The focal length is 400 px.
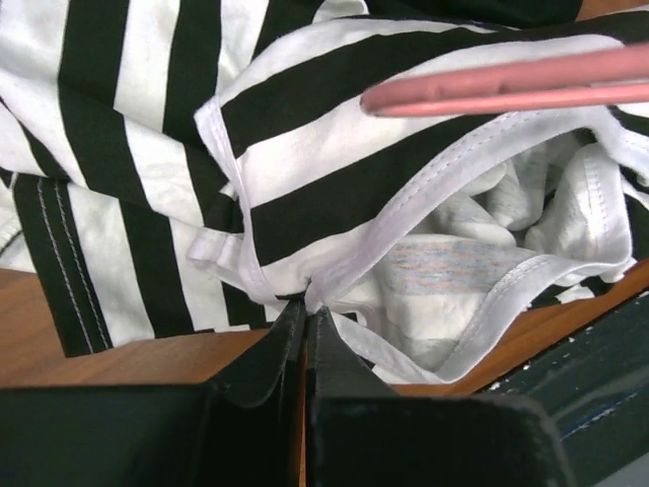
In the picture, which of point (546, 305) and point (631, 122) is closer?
point (631, 122)

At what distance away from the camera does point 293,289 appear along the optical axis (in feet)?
0.465

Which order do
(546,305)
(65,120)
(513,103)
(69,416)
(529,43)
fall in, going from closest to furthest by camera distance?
(69,416) → (513,103) → (529,43) → (65,120) → (546,305)

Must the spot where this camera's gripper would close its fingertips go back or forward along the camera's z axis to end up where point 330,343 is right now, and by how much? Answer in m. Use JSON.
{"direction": "back", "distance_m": 0.048}

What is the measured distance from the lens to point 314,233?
5.20 inches

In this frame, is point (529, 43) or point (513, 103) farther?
point (529, 43)

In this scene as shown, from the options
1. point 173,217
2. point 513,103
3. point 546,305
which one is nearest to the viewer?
point 513,103

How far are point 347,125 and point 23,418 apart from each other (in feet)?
0.355

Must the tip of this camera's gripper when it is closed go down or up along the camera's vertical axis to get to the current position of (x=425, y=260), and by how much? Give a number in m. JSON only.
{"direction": "up", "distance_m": 0.019}

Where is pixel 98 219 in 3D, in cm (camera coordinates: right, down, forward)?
(-10.0, -1.2, 16.8)

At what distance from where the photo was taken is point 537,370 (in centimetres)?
25.0

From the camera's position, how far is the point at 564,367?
0.252 m

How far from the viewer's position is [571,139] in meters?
0.179

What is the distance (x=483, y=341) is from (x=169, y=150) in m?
0.133

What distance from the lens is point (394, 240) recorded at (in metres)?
0.123

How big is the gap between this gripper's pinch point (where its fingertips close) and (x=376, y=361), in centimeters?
3.2

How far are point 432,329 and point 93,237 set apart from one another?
146 millimetres

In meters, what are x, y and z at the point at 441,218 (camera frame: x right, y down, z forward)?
(0.044, -0.011, 0.159)

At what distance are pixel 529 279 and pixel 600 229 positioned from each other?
48mm

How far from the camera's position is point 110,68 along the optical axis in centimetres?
15.5

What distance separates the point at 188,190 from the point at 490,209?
12.8cm

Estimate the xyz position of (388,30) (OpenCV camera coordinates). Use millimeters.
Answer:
(19, -70, 128)

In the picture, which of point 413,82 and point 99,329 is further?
point 99,329

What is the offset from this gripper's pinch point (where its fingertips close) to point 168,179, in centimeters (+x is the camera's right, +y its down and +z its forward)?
(-5.4, -5.0, 0.3)

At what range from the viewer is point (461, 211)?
15.7cm

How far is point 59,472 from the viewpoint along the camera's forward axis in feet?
0.097
